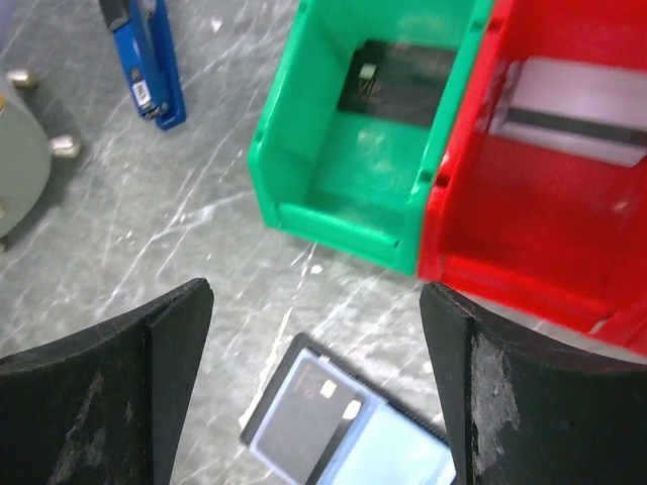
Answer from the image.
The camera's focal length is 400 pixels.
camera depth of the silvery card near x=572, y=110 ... 260 millimeters
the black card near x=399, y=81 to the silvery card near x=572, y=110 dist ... 123 millimeters
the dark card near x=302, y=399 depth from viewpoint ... 306 millimeters
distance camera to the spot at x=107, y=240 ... 405 millimeters
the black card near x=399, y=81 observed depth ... 308 millimeters
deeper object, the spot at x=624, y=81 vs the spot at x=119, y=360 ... the spot at x=624, y=81
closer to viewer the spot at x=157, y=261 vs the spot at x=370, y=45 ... the spot at x=370, y=45
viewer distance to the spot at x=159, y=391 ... 106 millimeters
